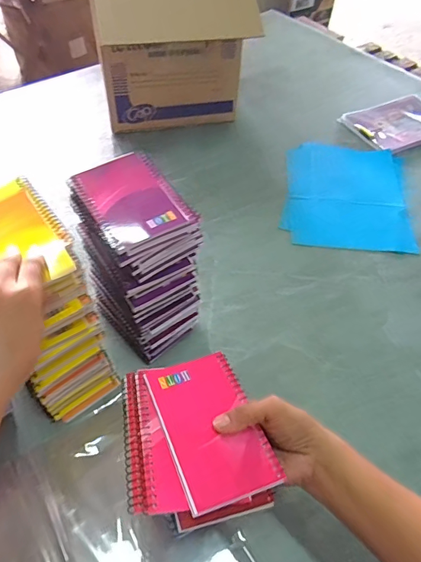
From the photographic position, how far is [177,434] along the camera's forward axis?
1.216 ft

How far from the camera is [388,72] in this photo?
3.717 ft

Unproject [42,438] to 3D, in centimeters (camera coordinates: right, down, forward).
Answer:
(-22.1, 20.5, 56.7)

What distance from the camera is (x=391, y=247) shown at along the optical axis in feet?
2.459

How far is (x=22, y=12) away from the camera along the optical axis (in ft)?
6.940

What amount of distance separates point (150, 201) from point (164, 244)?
1.87 inches

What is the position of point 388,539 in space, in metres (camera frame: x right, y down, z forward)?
(0.141, 0.205, 0.358)

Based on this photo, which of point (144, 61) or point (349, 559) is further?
point (144, 61)

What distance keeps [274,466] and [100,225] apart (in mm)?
273

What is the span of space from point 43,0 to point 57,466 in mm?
2242

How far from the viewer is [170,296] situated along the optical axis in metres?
0.517

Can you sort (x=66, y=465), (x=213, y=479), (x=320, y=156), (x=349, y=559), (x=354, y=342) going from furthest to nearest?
1. (x=320, y=156)
2. (x=354, y=342)
3. (x=66, y=465)
4. (x=349, y=559)
5. (x=213, y=479)

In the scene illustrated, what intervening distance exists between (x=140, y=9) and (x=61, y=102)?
501mm

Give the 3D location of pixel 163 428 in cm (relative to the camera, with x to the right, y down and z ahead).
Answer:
(-4.1, 12.6, 37.6)

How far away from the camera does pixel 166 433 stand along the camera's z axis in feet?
1.222

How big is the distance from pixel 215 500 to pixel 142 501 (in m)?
0.057

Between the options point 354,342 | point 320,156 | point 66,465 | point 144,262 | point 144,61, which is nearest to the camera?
point 144,262

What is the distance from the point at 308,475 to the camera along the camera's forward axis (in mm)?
380

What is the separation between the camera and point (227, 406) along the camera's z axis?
0.395 metres

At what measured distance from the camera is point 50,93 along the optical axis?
1.163 metres

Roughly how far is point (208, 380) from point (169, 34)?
0.674m

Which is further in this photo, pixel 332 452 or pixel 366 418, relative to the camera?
pixel 366 418

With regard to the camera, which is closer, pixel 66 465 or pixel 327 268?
pixel 66 465
